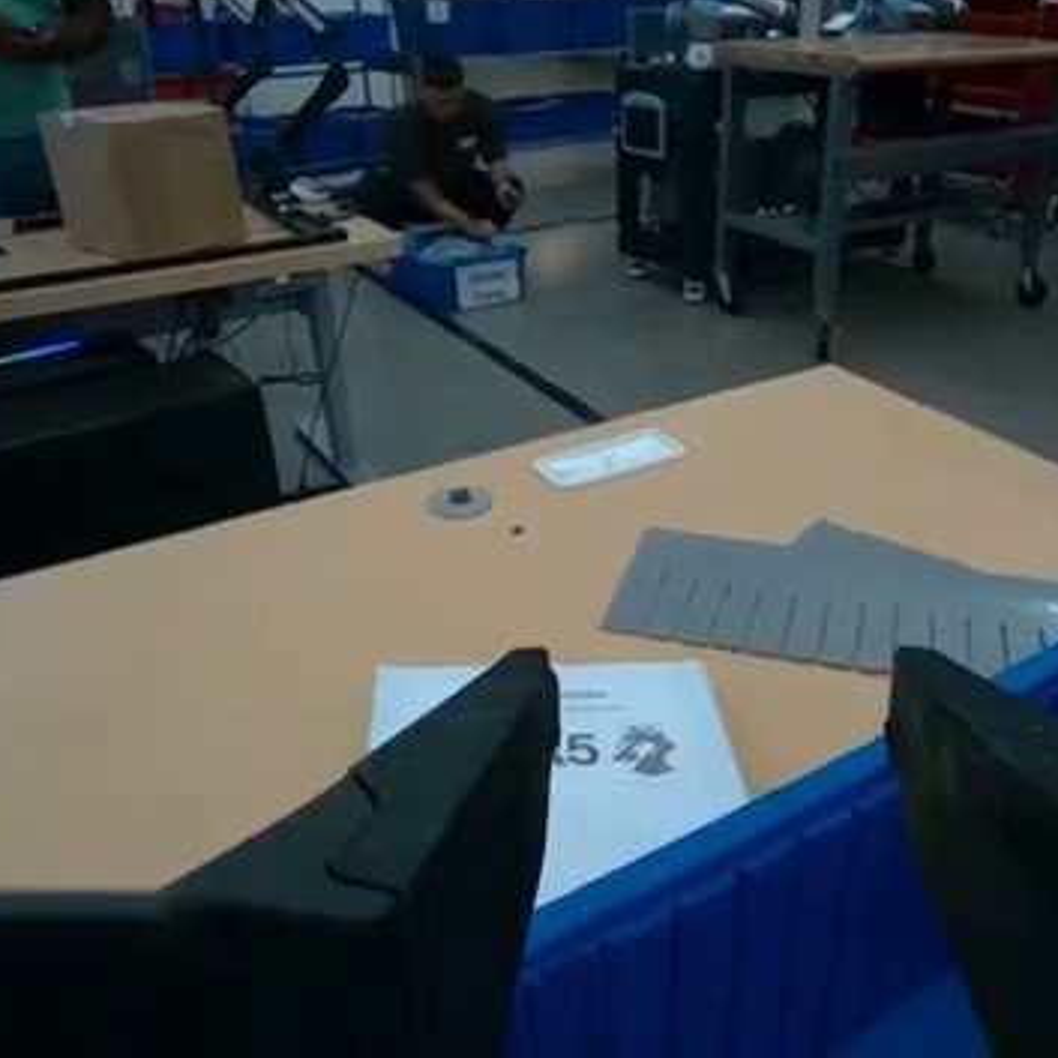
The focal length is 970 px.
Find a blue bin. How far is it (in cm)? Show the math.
Position in the image: (445, 25)
Endpoints: (397, 25), (499, 25)
Size in the image = 499 − 397 = 102 px
Physical size ≈ 56.1 cm
Depth = focal length × physical size ÷ size in the image = 970 × 56.1 ÷ 102 = 533.5 cm
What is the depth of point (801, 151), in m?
3.654
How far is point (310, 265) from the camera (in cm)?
207.6
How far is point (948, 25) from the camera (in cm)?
399.2
